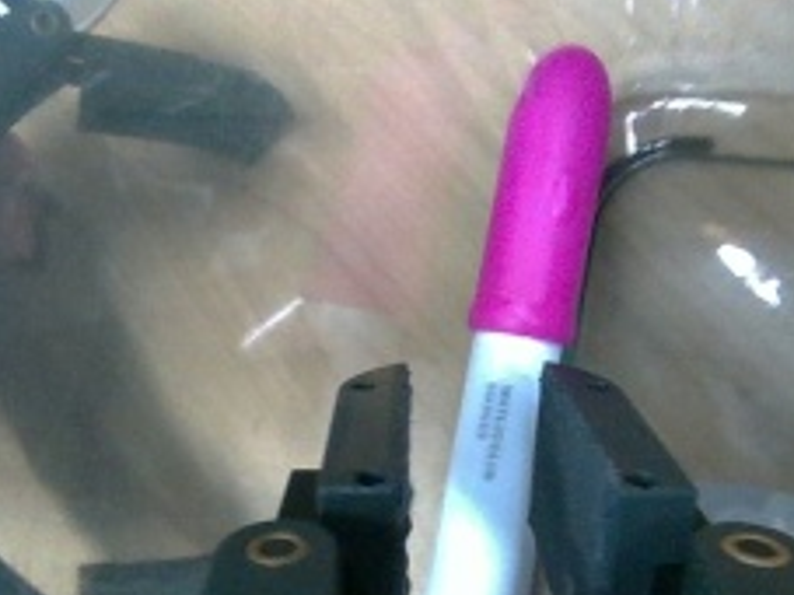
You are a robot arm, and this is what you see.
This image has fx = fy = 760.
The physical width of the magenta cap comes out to 0.017m.
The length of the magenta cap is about 0.053m.
